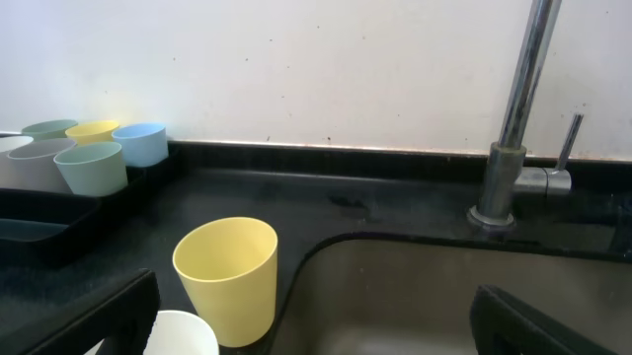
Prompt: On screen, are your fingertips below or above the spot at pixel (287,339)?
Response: In the picture, the fingertips are above the spot at pixel (287,339).

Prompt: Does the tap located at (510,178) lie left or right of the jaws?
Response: That's right.

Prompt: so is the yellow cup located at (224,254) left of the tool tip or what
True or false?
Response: True

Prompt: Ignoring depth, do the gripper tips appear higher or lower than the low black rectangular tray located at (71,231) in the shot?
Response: The gripper tips are lower in the shot.

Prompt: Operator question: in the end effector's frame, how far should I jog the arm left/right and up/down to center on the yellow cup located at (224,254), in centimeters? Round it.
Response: The alignment correction needed for the yellow cup located at (224,254) in gripper coordinates is 8 cm left and 11 cm down.

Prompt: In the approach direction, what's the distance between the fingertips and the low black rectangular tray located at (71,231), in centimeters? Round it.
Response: Roughly 21 cm.

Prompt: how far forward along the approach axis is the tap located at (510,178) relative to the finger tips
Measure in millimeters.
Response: Close to 259 mm.

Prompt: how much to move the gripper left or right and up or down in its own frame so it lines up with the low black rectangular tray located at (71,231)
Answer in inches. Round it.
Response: In the gripper frame, pointing the fingers straight at the low black rectangular tray located at (71,231) calls for a shift of 11 in left and 5 in down.

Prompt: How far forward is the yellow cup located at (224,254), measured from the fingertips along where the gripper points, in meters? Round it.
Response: Close to 0.15 m.

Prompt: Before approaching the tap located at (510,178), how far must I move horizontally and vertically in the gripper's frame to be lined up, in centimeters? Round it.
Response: The alignment correction needed for the tap located at (510,178) in the gripper's frame is 22 cm right and 10 cm down.

